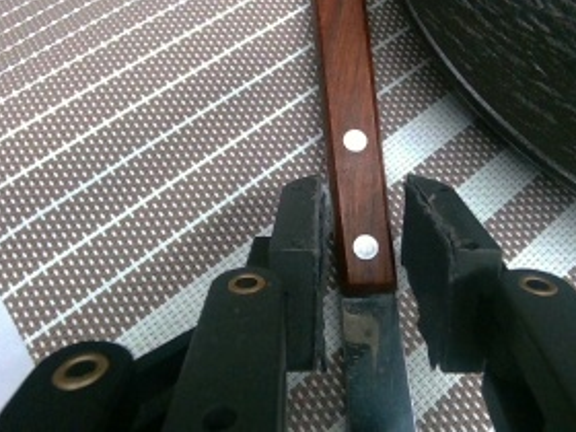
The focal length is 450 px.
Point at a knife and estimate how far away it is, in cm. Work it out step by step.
Location: (375, 369)
Edge pixels: (332, 199), (385, 194)
Apparent span = √((385 − 332)² + (199 − 194)²) = 53 px
Physical span ≈ 1.1 cm
Distance = focal length × physical span ÷ apparent span = 450 × 1.1 ÷ 53 = 9.3 cm
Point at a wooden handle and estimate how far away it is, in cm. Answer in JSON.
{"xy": [365, 256], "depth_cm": 8.9}
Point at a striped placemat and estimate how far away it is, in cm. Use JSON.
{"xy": [114, 89], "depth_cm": 12.6}
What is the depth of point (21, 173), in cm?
11.6
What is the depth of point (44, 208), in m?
0.11
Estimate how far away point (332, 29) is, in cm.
12.0
